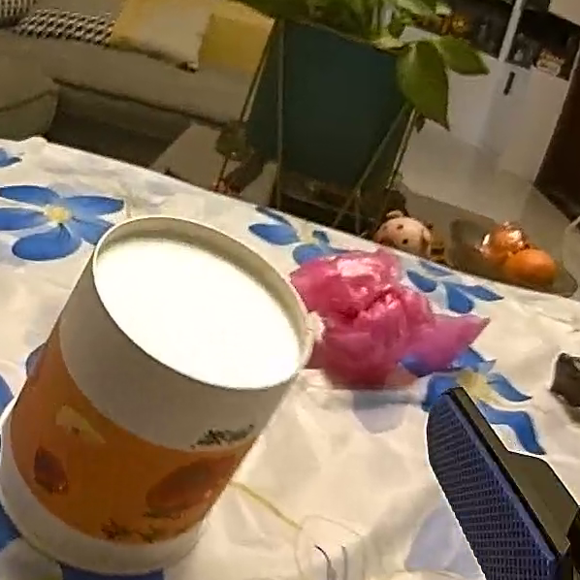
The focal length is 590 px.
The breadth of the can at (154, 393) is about 5.3 centimetres.
